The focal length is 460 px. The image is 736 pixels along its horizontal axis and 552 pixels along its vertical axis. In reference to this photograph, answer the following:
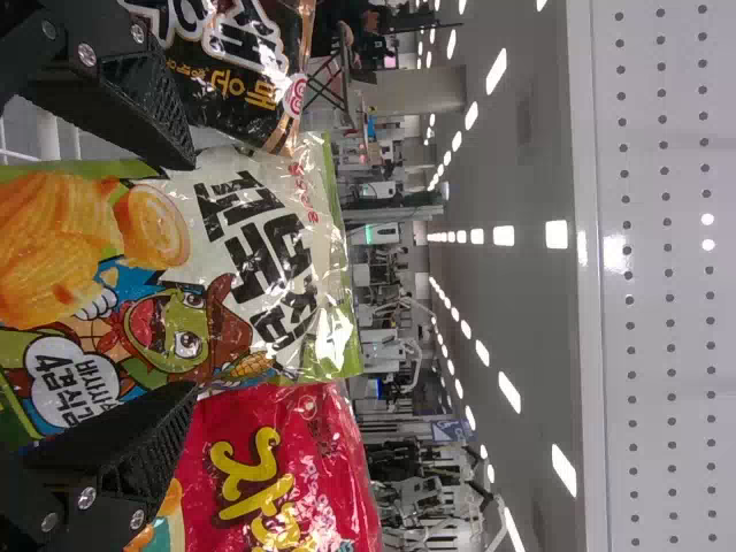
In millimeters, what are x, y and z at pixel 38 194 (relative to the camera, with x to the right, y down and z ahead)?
(-160, -38, 215)

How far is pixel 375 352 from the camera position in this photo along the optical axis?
6.87 meters

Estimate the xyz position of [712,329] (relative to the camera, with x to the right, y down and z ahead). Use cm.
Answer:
(21.5, 3.6, 28.4)

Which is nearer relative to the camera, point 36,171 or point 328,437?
point 36,171

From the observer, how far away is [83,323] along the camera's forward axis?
0.22 meters

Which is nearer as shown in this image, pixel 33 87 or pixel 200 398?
pixel 33 87

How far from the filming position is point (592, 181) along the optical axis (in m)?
0.28

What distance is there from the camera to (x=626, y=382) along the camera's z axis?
0.29 m

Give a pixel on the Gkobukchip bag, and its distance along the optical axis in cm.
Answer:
[259,259], 26.0 cm

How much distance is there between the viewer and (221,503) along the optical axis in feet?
0.85

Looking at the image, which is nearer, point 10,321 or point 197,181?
point 10,321

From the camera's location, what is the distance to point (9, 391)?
20.8cm

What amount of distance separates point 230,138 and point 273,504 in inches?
8.76

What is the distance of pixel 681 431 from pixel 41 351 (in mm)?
371

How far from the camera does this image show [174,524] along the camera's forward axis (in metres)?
0.24

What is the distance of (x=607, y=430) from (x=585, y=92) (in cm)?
21.6

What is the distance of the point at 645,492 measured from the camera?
294 mm
